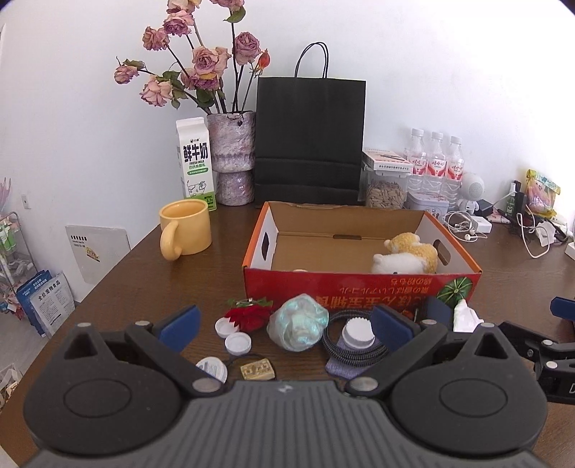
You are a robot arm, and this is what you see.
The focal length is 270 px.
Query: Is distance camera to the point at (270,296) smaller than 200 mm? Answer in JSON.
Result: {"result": false}
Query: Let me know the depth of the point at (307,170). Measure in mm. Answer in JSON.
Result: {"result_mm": 622}
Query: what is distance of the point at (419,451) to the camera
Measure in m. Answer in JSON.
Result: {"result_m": 0.03}
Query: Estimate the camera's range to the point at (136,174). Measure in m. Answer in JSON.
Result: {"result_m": 0.80}
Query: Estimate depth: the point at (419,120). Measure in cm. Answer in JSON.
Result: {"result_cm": 62}
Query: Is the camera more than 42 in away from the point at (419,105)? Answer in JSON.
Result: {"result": false}
